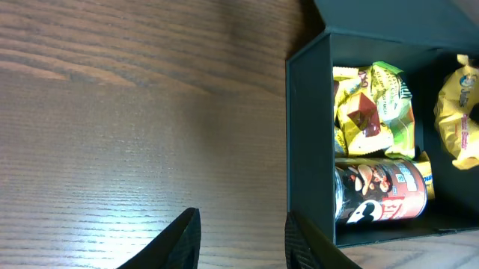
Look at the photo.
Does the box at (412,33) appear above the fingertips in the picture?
yes

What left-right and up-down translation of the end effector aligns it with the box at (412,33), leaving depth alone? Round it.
right 16cm and up 6cm

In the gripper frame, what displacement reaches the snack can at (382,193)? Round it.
right 13cm, down 7cm and forward 10cm

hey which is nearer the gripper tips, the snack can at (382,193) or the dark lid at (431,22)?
the snack can

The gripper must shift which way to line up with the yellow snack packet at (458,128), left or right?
right

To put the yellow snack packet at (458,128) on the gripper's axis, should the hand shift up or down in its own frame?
down

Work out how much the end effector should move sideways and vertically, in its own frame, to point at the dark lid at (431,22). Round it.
right 20cm and up 7cm

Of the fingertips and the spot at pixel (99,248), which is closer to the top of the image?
the fingertips

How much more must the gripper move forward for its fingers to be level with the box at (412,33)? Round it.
18cm

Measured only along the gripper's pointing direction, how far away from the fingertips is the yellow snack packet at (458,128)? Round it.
14cm

